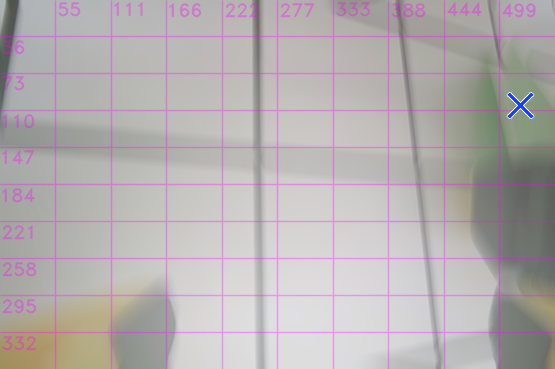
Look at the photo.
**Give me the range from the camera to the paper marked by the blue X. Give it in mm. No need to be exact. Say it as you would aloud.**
three hundred seven millimetres

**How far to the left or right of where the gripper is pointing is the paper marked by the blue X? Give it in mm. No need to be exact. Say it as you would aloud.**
one hundred thirty-nine millimetres right

